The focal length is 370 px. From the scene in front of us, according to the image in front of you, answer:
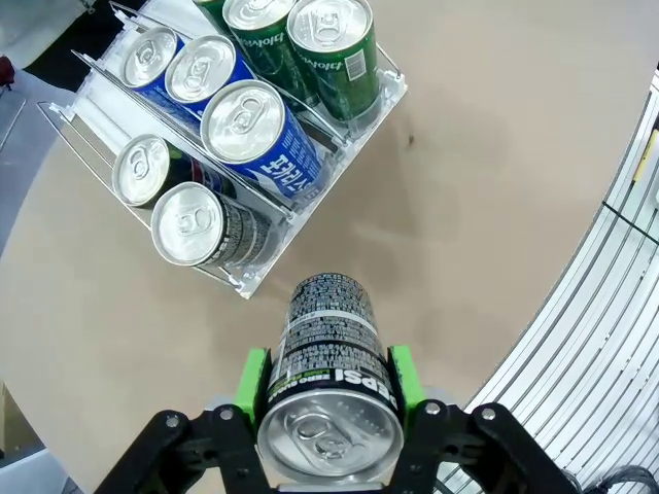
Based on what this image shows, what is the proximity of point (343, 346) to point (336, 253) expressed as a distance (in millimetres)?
205

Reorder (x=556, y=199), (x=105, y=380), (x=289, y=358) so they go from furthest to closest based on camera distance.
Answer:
(x=105, y=380), (x=556, y=199), (x=289, y=358)

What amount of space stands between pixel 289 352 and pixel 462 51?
1.109 ft

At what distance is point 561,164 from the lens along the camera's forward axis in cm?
30.0

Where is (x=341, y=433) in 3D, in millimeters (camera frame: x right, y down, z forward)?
(3, 59, 109)

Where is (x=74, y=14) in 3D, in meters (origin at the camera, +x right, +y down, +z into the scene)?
(-0.409, -0.374, 0.400)

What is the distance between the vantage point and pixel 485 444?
9.1cm

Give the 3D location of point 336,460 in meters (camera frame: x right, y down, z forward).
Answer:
(0.002, 0.072, 0.112)

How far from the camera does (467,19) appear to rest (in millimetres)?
322

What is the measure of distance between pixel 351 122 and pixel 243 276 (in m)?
0.169

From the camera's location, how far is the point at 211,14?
0.226 meters

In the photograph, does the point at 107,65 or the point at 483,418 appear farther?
the point at 107,65

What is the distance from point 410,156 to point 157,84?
0.726 ft

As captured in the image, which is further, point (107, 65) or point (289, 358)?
point (107, 65)

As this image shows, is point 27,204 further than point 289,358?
Yes

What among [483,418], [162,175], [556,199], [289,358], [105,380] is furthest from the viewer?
[105,380]

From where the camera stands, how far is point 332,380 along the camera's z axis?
10.9 cm

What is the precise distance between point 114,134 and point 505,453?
1.514 feet

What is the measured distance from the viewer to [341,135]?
0.328 metres

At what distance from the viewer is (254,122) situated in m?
0.199

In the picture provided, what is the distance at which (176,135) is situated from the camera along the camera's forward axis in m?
0.359

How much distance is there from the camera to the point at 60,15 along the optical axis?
37.9 cm

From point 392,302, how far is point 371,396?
0.218 meters
